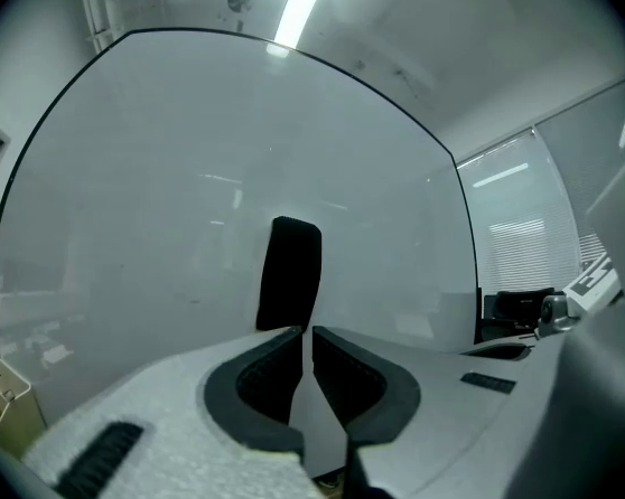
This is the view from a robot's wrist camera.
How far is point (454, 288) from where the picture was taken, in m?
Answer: ~0.354 m
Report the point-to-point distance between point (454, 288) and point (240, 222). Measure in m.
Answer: ~0.491 m
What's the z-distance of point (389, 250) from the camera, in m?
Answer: ~0.256 m
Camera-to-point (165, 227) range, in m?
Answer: ~0.131 m
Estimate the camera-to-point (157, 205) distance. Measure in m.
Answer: ~0.129 m
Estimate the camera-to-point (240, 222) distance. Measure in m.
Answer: ~0.165 m
